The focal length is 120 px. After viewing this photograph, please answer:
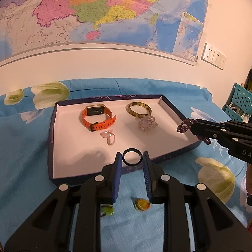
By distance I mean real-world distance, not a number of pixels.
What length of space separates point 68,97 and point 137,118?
20.9cm

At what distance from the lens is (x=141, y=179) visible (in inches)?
6.91

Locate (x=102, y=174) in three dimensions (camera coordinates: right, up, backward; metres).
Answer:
(-0.019, -0.039, -0.090)

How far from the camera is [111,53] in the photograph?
29.9 centimetres

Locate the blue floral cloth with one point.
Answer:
(14, 155)

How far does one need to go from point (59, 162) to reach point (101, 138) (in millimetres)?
93

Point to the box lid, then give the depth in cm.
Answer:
(51,143), 16.8 cm

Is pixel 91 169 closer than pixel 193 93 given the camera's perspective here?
Yes

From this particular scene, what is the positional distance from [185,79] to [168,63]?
0.131m

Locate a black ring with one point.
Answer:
(132, 158)

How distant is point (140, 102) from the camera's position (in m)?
0.330

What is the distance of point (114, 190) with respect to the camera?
0.073 m

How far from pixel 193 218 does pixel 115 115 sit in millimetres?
231

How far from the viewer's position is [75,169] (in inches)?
6.57

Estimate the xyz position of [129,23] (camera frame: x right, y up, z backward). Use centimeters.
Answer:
(0.5, 29.0, -24.4)

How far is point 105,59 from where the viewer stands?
0.307 metres

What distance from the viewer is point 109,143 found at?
21.7 centimetres

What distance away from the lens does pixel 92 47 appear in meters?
0.269

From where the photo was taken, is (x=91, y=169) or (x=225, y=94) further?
(x=225, y=94)

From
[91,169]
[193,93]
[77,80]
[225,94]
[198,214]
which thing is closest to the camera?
[198,214]
